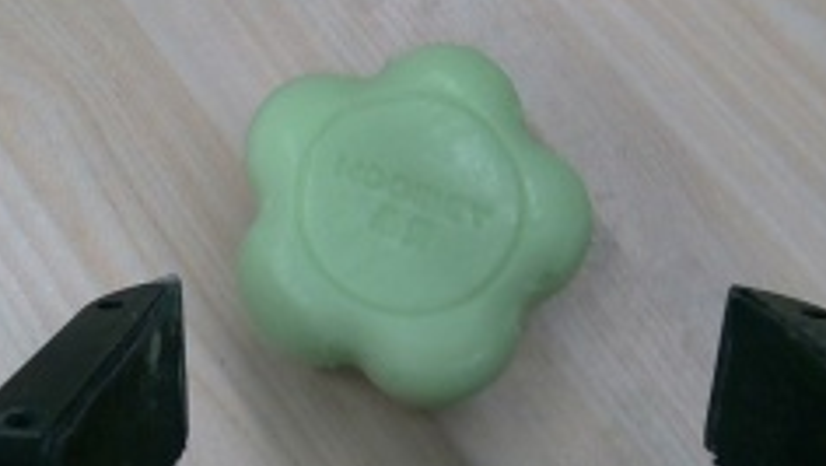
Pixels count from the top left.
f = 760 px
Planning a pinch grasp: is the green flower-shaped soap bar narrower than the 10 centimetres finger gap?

Yep.

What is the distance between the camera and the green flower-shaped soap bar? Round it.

13 centimetres.

